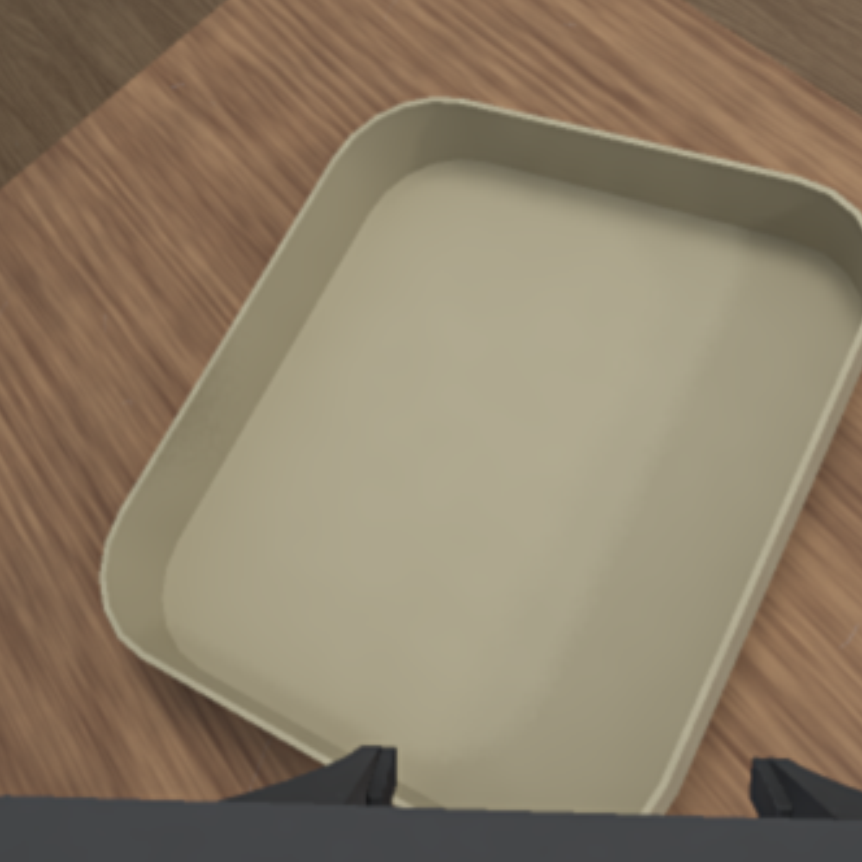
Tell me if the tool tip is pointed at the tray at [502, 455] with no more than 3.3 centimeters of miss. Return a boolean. true
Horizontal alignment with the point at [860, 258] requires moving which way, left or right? right
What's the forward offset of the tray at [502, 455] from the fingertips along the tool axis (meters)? roughly 0.255 meters
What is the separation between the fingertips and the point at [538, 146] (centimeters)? roughly 33.9 centimeters
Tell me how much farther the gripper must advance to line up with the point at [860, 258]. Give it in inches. roughly 9.4 inches
